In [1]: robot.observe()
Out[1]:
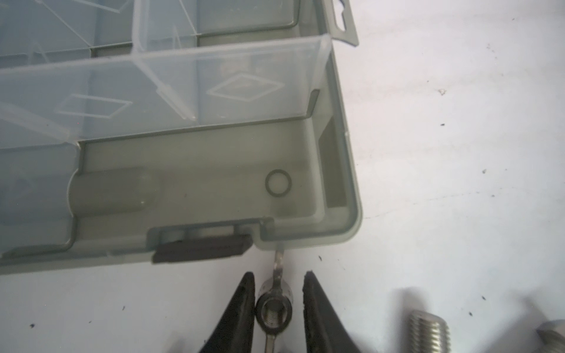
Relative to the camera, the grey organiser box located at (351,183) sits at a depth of 71 mm.
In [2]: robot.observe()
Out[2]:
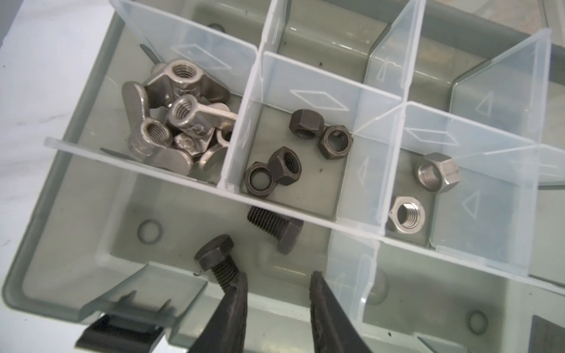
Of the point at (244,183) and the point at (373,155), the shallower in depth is the point at (373,155).
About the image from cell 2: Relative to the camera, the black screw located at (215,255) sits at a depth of 116 mm.
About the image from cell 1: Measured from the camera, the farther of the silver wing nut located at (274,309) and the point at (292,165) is the point at (292,165).
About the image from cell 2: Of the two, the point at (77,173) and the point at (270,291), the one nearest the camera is the point at (77,173).
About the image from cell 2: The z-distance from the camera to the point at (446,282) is 146 mm.
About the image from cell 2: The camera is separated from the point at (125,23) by 101 mm.
